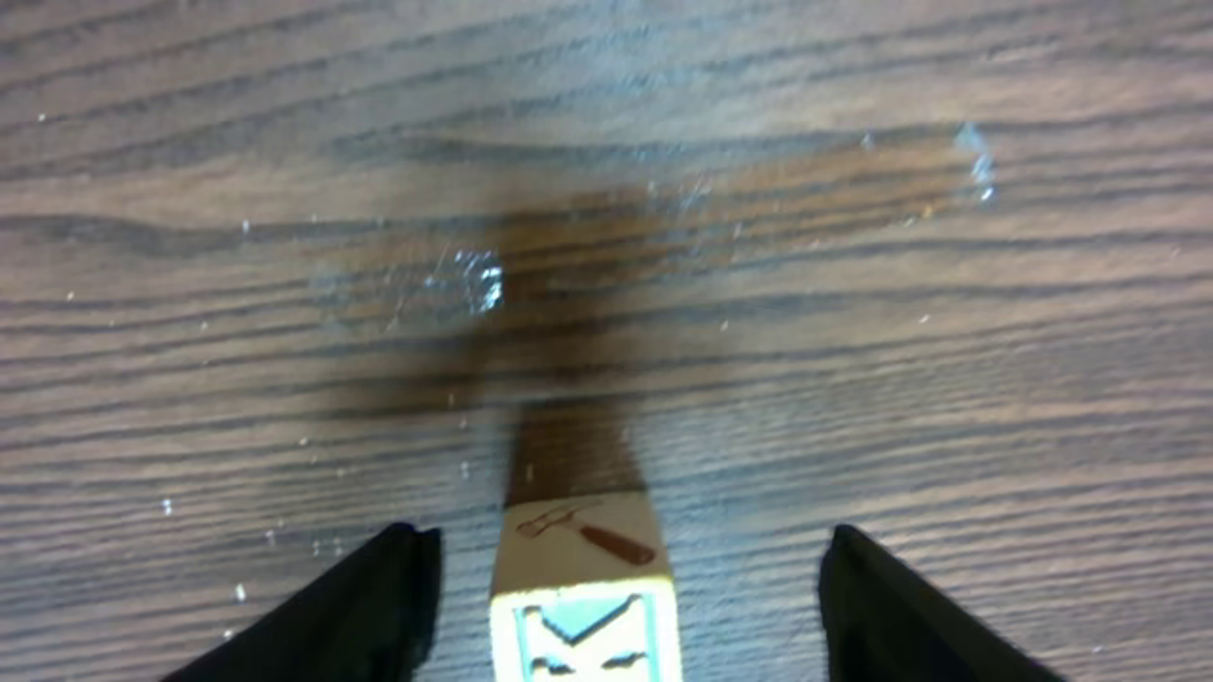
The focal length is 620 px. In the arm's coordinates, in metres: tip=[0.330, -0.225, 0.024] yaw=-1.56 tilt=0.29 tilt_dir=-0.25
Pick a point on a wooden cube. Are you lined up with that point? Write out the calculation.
Wooden cube: pixel (582, 616)
Going straight down, the gripper lands at: (600, 540)
Error right in the image ≈ -0.003 m
Error up in the image ≈ -0.009 m
Image right, in the arm's axes = (cos(yaw), sin(yaw)) = (cos(-1.56), sin(-1.56)) = (0.011, -1.000)
Image up, in the arm's axes = (-sin(yaw), cos(yaw)) = (1.000, 0.011)
Move = error right × image right + error up × image up = -0.003 × (0.011, -1.000) + (-0.009) × (1.000, 0.011) = (-0.009, 0.003) m
Target = tip + move = (0.330, -0.225) + (-0.009, 0.003) = (0.321, -0.222) m
Length of the move = √((-0.009)² + 0.003²) = 0.009 m
Lined up (within 0.02 m)? 0.009 < 0.02, so yes
